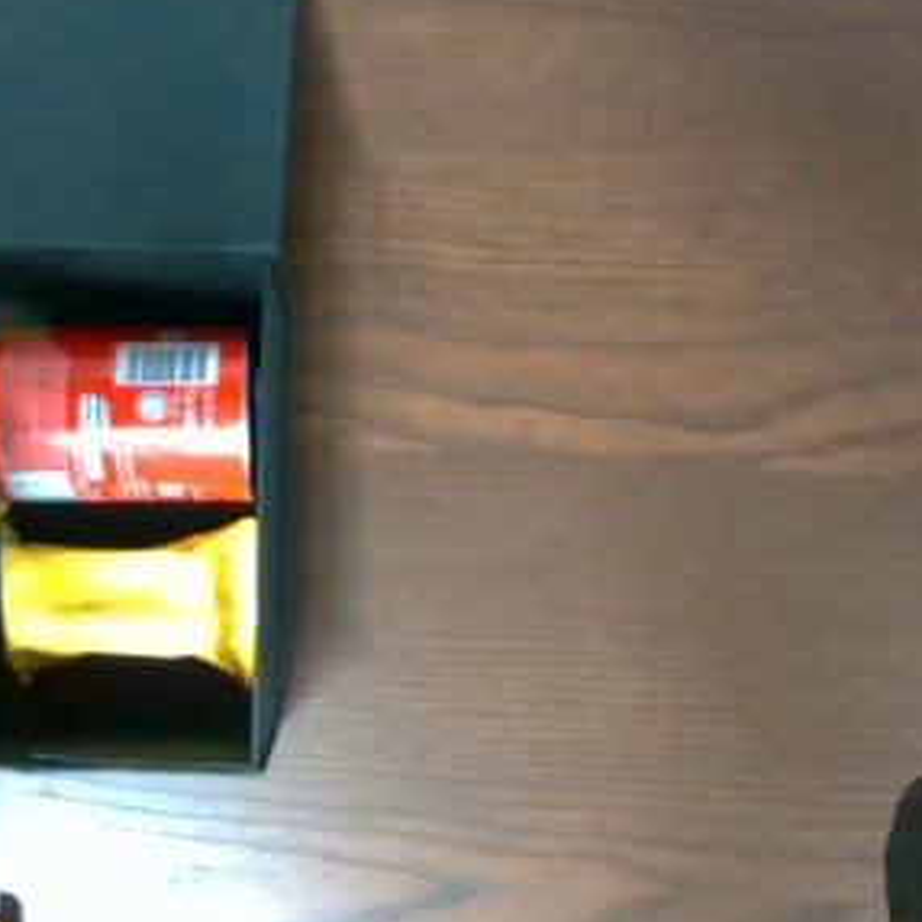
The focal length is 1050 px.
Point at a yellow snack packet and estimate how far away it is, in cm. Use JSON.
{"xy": [127, 601], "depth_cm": 40.1}
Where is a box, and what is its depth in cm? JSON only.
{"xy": [11, 162], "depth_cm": 37.8}
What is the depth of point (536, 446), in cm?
44.3
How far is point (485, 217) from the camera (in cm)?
44.7
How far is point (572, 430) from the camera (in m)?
0.444
